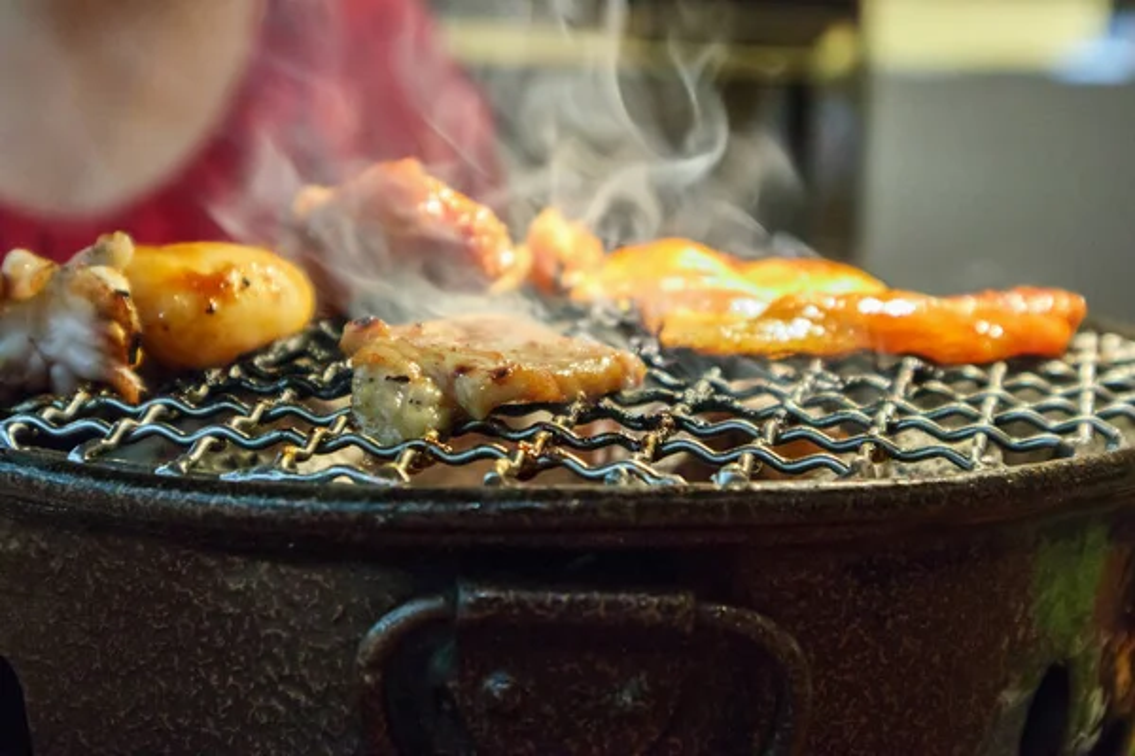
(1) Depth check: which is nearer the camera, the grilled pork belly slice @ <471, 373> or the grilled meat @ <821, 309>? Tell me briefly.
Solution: I'd say the grilled pork belly slice.
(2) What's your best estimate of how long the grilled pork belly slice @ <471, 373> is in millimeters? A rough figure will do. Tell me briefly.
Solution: Roughly 58 mm.
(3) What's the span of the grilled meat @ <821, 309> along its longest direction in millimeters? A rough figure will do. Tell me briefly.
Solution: I'd put the grilled meat @ <821, 309> at 123 mm.
